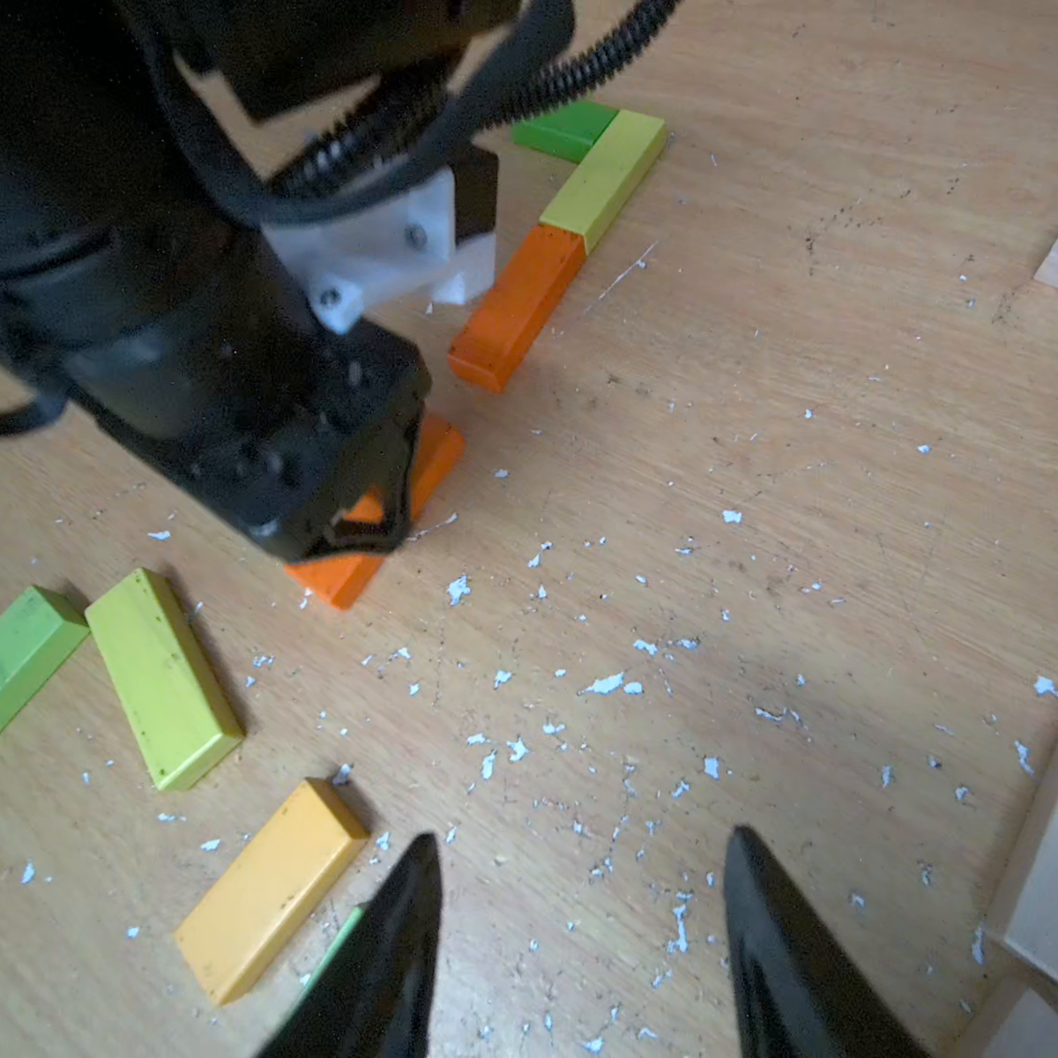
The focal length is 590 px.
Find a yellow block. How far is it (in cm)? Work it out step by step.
Pixel: (232, 935)
Endpoints: (233, 861), (305, 920)
Size in the image = sqrt((305 - 233)^2 + (920 - 861)^2) = 93 px
Actual size ≈ 3.1 cm
Depth = focal length * actual size / size in the image = 590 * 3.1 / 93 = 19.7 cm
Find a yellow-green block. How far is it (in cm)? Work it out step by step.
Pixel: (179, 711)
Endpoints: (116, 586), (205, 772)
Size in the image = sqrt((205 - 116)^2 + (772 - 586)^2) = 206 px
Actual size ≈ 8.8 cm
Depth = focal length * actual size / size in the image = 590 * 8.8 / 206 = 25.2 cm
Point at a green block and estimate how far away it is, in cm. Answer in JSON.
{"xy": [20, 651], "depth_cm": 25.0}
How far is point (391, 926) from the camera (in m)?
0.073
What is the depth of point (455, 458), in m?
0.273
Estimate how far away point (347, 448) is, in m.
0.160
